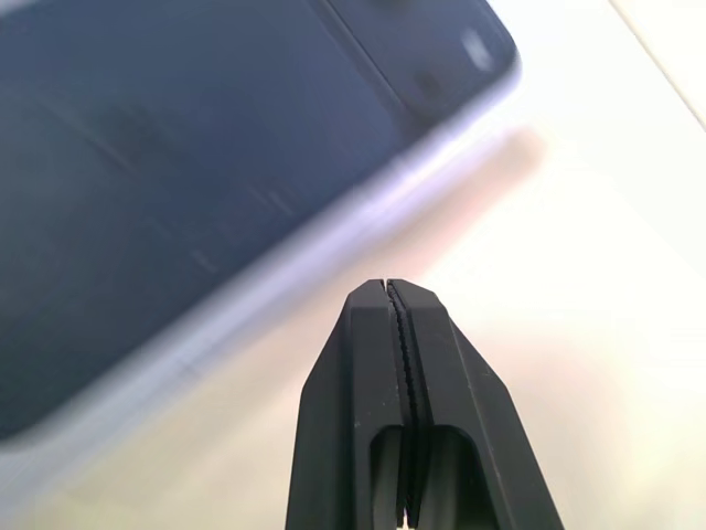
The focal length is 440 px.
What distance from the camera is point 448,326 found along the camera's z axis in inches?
2.90

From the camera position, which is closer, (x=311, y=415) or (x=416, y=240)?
(x=311, y=415)

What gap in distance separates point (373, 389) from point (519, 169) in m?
0.133

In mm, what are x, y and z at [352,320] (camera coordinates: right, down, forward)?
(1, 9, 74)

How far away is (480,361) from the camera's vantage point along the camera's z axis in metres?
0.070

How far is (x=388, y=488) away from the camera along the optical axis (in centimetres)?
6.0

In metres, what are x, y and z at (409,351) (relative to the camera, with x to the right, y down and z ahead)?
(0.010, 0.014, 0.070)

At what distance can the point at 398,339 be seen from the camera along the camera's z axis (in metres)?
0.073

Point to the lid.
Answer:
(167,166)

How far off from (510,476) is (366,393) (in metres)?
0.021

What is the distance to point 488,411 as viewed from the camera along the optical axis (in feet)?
0.205

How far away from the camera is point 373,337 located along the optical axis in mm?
71

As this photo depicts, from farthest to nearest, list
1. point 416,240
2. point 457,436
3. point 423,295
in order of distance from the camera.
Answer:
1. point 416,240
2. point 423,295
3. point 457,436

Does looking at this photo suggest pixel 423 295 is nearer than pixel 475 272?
Yes

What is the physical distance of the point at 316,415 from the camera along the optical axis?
64 millimetres

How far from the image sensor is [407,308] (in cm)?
7.7

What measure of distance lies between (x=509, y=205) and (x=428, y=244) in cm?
4.0
